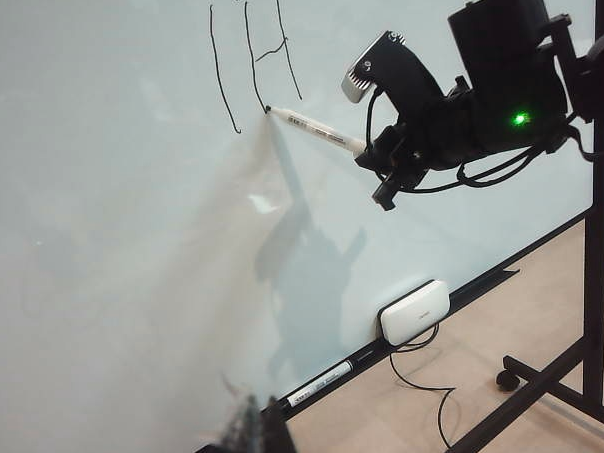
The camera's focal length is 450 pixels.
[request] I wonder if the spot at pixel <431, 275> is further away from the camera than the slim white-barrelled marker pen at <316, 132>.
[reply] Yes.
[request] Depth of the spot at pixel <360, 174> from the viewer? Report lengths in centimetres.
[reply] 61.6cm.
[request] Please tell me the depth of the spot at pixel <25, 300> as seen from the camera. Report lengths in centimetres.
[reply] 45.0cm.
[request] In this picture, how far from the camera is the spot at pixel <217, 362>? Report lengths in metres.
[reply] 0.577m.
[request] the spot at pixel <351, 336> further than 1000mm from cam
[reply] No.
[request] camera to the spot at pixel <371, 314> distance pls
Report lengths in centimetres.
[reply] 69.1cm.
